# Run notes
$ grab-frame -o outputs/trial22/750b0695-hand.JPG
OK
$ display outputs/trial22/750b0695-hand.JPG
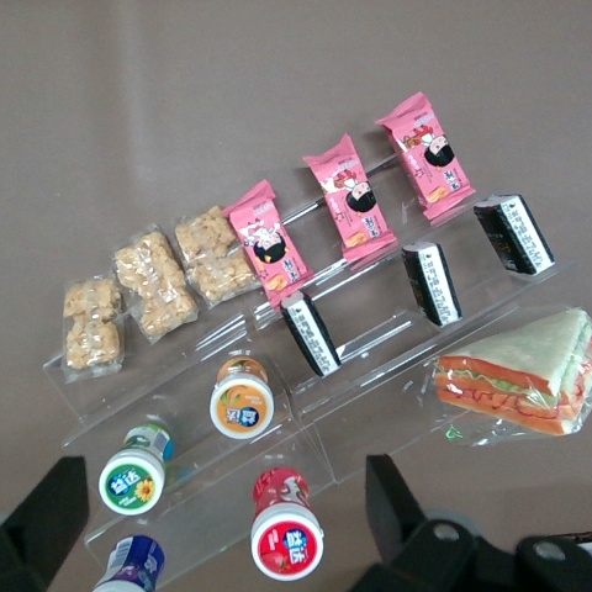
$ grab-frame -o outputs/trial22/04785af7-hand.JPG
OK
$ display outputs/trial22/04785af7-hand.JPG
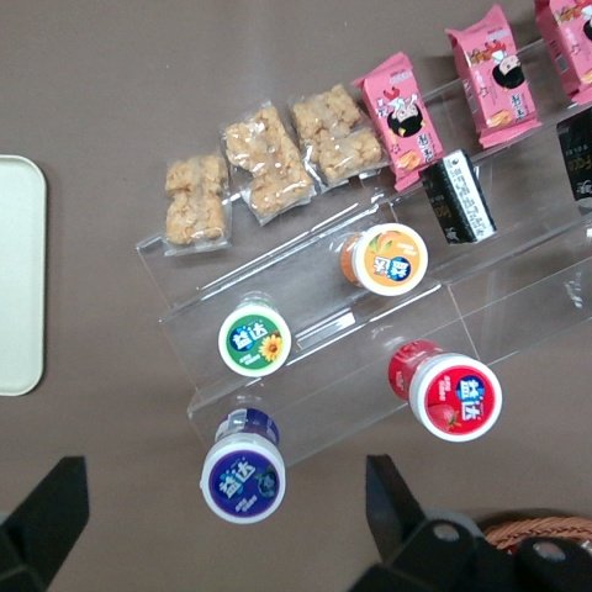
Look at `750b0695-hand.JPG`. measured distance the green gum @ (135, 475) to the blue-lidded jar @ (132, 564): 2.8 inches
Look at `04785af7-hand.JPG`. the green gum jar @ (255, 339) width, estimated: 2.2 inches
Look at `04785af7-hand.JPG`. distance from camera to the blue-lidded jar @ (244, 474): 11.9 inches
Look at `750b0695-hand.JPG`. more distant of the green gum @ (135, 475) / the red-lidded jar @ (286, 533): The green gum
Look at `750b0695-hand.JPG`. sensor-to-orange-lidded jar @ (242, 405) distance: 16.2 inches
